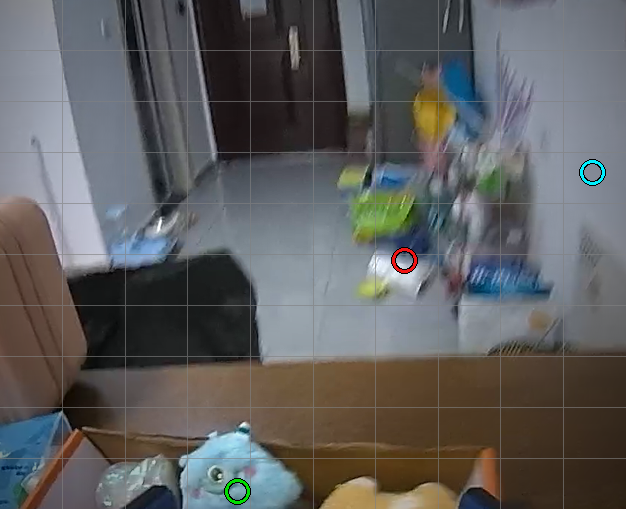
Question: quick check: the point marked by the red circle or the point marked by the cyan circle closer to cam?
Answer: point marked by the cyan circle

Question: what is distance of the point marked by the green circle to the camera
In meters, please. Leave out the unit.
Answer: 0.36

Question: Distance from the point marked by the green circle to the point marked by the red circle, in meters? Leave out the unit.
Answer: 2.17

